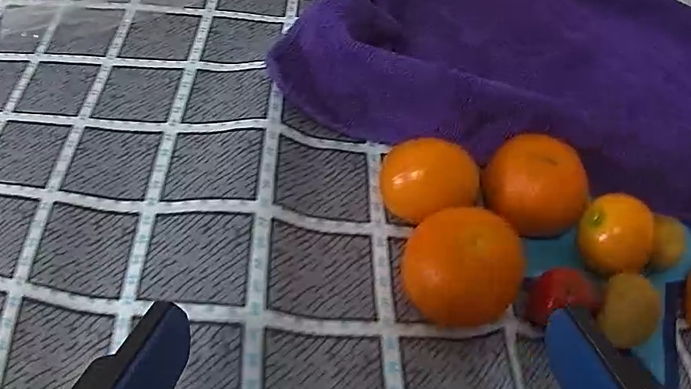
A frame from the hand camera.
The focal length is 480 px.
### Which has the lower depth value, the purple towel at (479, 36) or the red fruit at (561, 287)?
The red fruit is the nearer one.

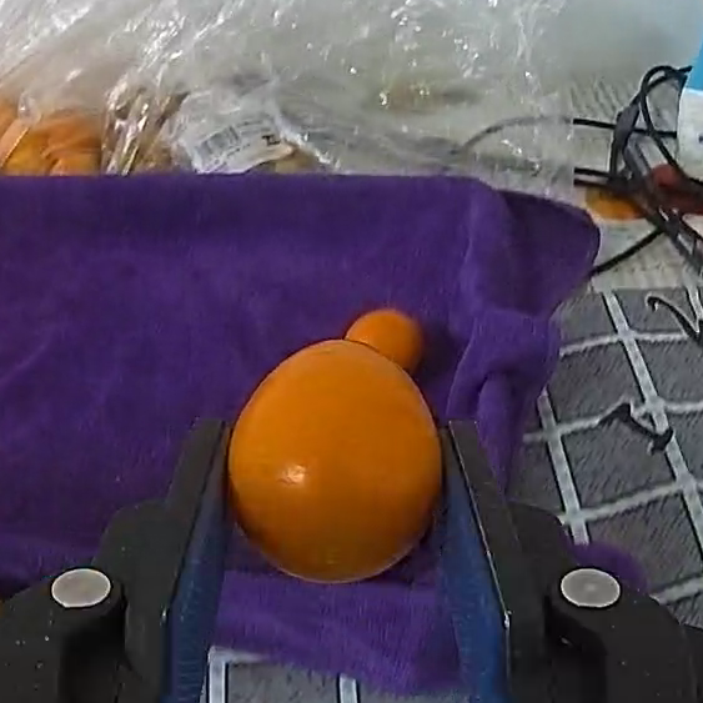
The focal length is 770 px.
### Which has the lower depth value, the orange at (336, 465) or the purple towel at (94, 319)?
The orange is the nearer one.

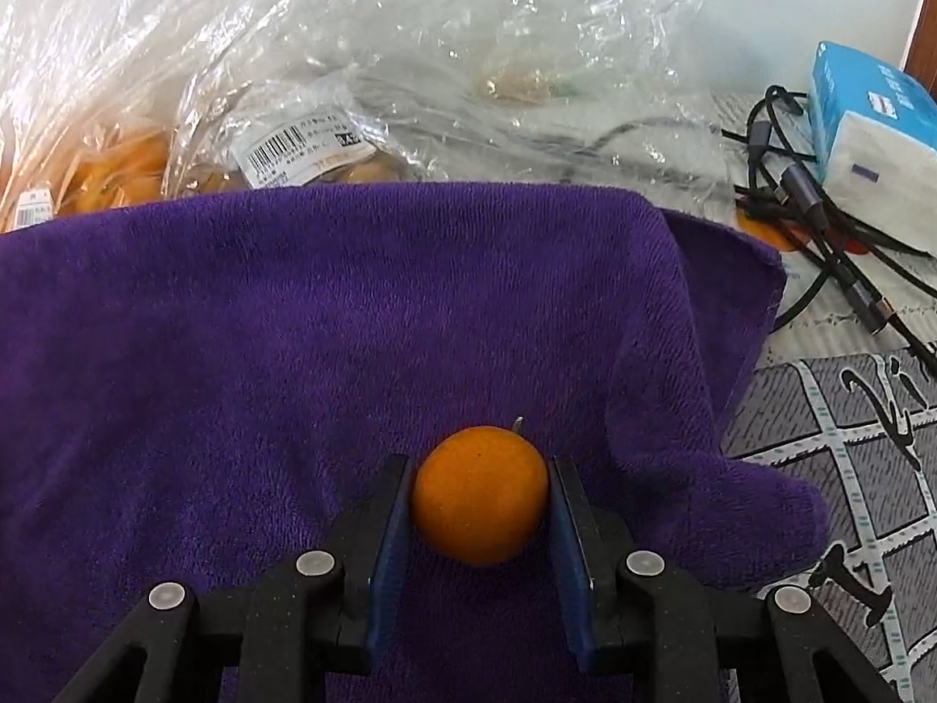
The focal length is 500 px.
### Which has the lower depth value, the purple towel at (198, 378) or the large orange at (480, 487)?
The large orange is the nearer one.

